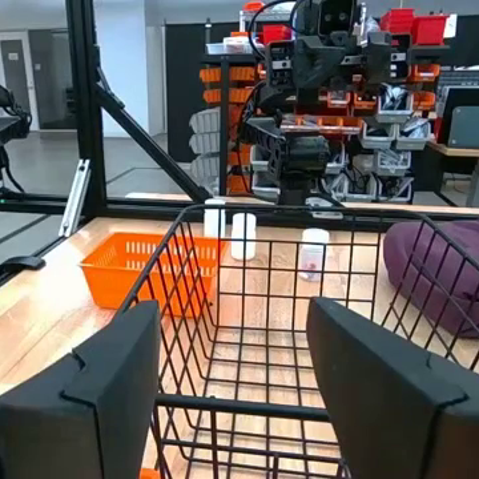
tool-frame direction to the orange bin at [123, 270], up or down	down
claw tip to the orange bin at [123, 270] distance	36.2 centimetres
